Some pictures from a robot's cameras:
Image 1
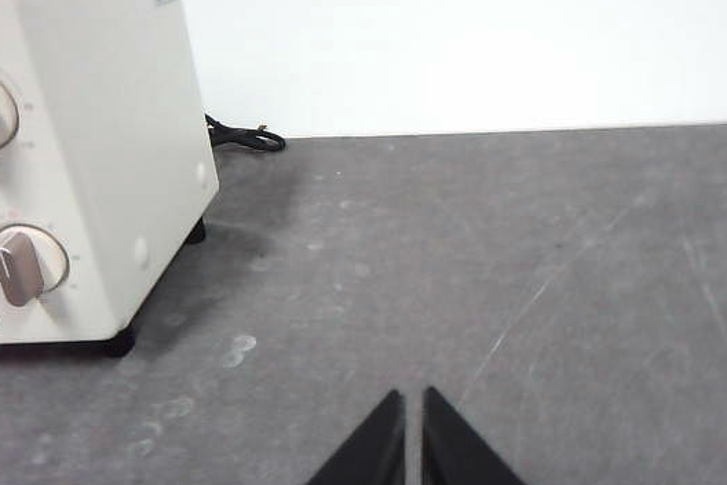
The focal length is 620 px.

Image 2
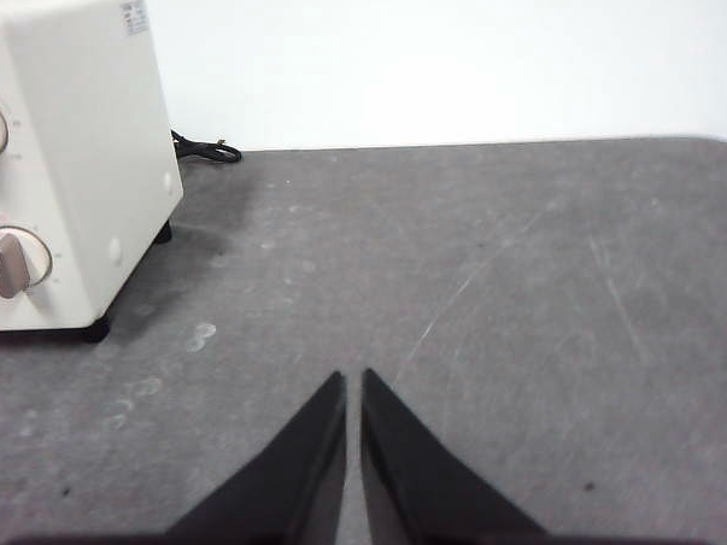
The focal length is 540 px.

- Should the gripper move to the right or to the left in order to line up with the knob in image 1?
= left
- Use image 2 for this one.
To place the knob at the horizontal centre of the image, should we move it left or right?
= right
